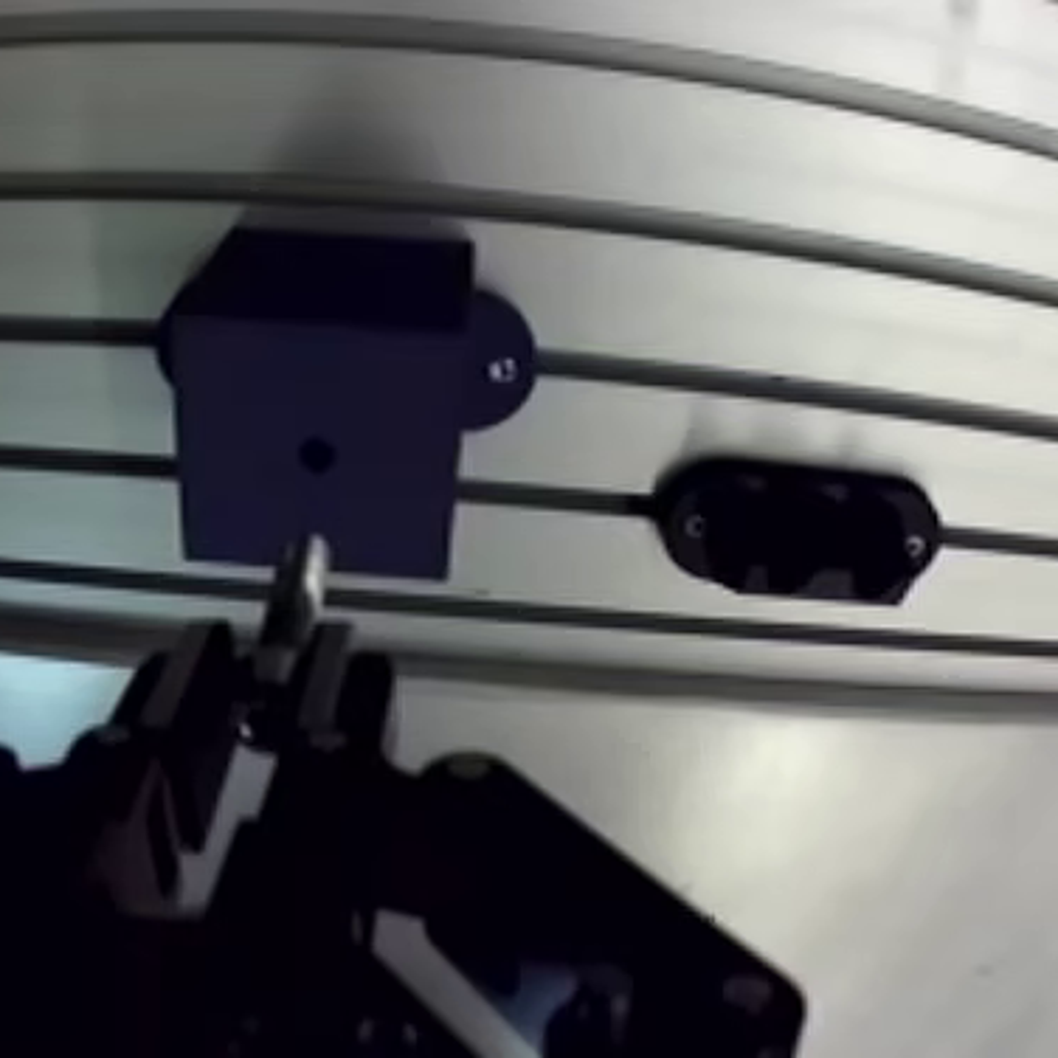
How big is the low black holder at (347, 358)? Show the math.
Physical size ≈ 9.4 cm
Edges: (332, 563), (355, 237)
Apparent size = √((355 - 332)² + (563 - 237)²) = 327 px
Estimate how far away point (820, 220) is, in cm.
30.5
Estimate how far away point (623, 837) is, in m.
0.455
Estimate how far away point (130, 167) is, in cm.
29.8
